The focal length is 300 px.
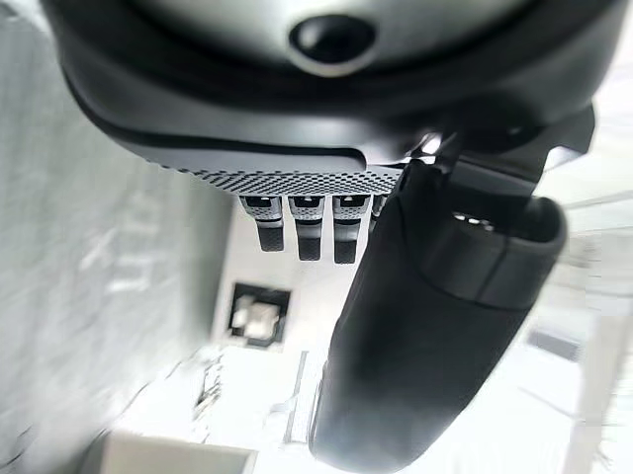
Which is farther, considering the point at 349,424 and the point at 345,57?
the point at 349,424

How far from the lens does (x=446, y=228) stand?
0.198 feet

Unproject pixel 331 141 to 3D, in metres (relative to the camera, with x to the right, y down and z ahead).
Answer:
(0.000, -0.023, 0.062)

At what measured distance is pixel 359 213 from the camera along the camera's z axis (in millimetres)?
163

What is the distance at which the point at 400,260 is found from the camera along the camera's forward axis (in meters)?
0.067

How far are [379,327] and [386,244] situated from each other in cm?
2.0

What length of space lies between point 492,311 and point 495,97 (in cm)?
4.2

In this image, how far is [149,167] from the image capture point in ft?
4.483

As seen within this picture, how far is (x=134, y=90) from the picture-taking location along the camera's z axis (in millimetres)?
54

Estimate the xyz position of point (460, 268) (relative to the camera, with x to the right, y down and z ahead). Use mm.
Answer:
(27, 4, 61)

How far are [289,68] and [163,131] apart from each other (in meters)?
0.030

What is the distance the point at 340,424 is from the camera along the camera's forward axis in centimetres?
8.0

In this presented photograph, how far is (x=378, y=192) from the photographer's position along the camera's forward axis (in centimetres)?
9.9

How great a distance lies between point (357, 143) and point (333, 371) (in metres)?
0.061

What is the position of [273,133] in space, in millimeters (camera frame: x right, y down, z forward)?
(-12, -24, 61)

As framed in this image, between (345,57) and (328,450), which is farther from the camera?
(328,450)

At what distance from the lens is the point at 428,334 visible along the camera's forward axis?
0.068 metres

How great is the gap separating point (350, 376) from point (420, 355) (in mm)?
20

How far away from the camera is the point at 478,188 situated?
0.060 metres
